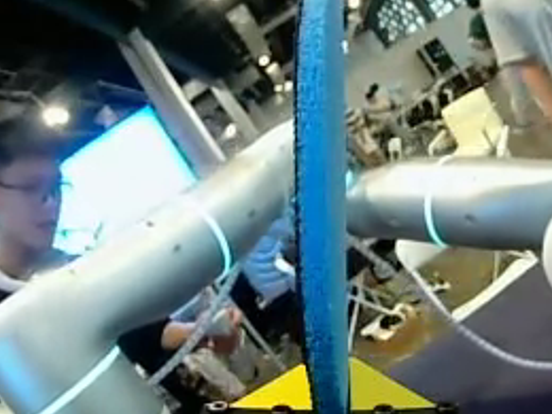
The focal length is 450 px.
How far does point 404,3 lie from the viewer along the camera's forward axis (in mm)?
6732

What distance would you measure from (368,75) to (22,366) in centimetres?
686.6

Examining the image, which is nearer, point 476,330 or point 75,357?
point 75,357

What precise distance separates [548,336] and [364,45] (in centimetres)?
669.0

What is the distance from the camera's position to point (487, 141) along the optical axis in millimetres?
2674

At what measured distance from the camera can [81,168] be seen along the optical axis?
1.803 metres

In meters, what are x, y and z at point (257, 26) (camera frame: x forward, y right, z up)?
(7.133, -0.363, 3.035)

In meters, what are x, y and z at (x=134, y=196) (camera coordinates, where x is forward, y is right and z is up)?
(1.867, -0.612, 0.043)

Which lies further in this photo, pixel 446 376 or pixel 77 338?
pixel 446 376

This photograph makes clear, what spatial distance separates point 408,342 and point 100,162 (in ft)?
6.215

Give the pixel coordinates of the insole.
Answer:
[323, 204]

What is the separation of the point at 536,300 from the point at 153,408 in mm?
750

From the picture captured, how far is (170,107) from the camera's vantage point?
6.092 m

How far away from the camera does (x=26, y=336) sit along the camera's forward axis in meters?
0.310

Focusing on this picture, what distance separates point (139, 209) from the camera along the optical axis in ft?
6.130

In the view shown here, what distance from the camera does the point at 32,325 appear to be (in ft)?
1.034

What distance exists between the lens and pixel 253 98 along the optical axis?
282.39 inches

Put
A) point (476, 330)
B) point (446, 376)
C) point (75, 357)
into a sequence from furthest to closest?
1. point (476, 330)
2. point (446, 376)
3. point (75, 357)
